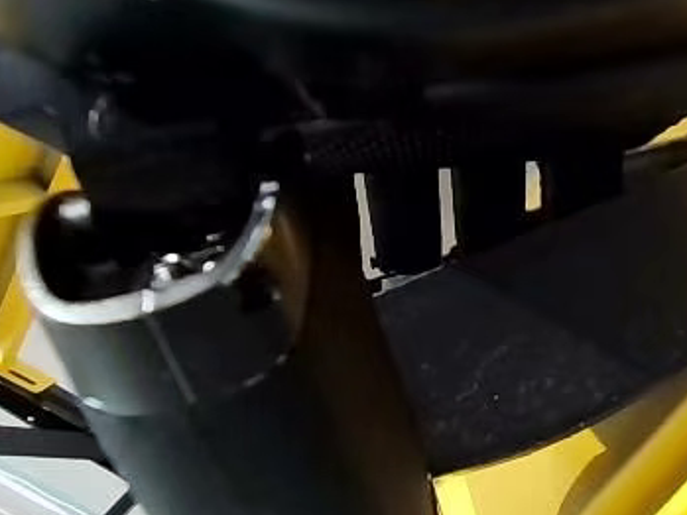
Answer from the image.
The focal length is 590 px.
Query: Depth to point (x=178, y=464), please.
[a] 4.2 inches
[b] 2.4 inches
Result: b
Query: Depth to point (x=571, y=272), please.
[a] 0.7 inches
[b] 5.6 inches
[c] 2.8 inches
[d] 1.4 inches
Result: c
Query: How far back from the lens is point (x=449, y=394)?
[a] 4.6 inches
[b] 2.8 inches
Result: b
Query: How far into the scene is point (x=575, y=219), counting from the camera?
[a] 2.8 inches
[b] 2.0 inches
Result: a
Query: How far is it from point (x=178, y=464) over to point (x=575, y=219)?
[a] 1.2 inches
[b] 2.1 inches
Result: b
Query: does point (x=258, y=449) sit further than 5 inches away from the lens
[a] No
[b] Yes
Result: a
